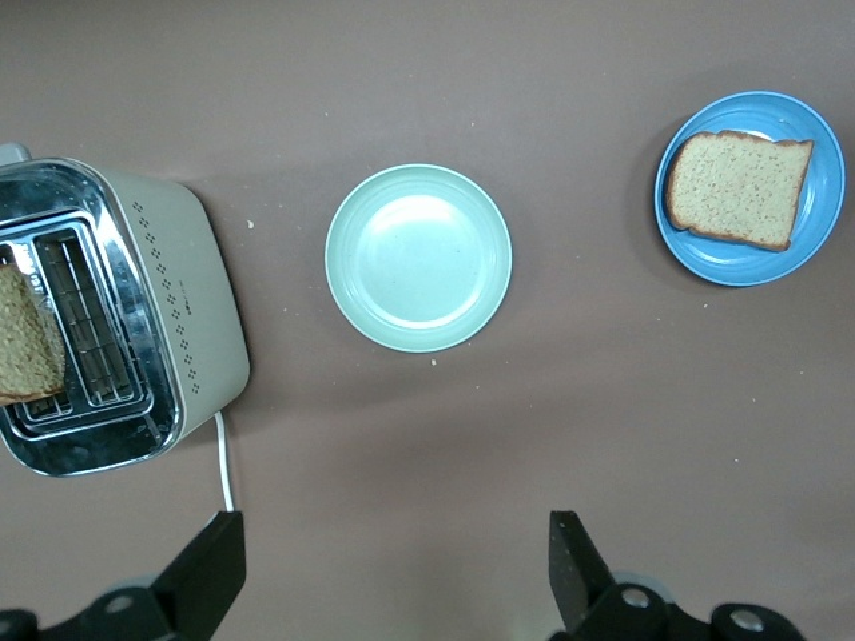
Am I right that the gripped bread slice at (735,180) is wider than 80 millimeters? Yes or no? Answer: Yes
